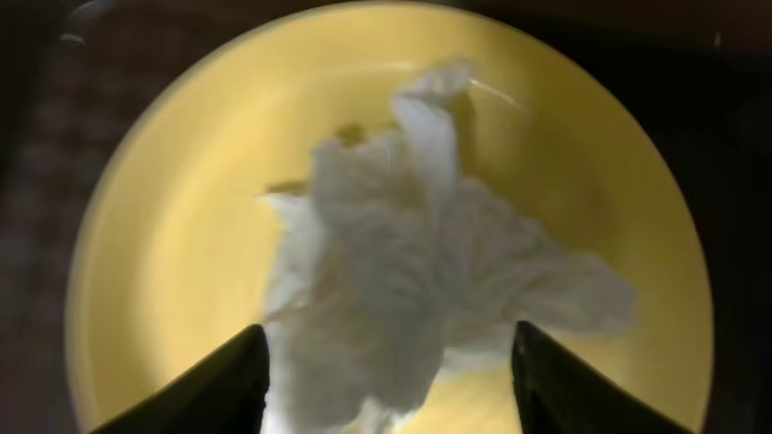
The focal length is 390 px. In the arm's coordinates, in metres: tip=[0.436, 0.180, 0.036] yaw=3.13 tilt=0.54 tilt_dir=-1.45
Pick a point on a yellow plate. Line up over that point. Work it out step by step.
Yellow plate: pixel (298, 82)
Where the gripper would land: (390, 333)
Error right in the image ≈ -0.031 m
Error up in the image ≈ 0.083 m
Image right, in the arm's axes = (cos(yaw), sin(yaw)) = (cos(3.13), sin(3.13)) = (-1.000, 0.012)
Image up, in the arm's axes = (-sin(yaw), cos(yaw)) = (-0.012, -1.000)
Move = error right · image right + error up · image up = -0.031 · (-1.000, 0.012) + 0.083 · (-0.012, -1.000) = (0.030, -0.083) m
Target = tip + move = (0.436, 0.180) + (0.030, -0.083) = (0.466, 0.097) m
Distance to move = √(0.030² + (-0.083)²) = 0.088 m
Lined up already (within 0.02 m)? 0.088 ≥ 0.02, so no
